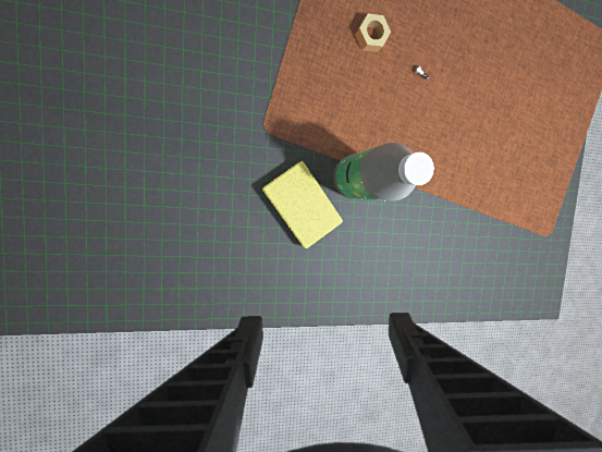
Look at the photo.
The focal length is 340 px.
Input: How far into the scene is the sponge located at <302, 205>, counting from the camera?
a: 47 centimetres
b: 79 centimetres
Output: a: 47 centimetres
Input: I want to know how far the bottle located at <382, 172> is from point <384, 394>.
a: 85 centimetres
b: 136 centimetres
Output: b: 136 centimetres
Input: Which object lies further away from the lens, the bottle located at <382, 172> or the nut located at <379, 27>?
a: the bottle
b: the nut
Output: b: the nut
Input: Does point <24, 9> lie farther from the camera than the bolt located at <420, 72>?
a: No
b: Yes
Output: a: No
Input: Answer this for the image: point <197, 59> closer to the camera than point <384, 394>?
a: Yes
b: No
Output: a: Yes
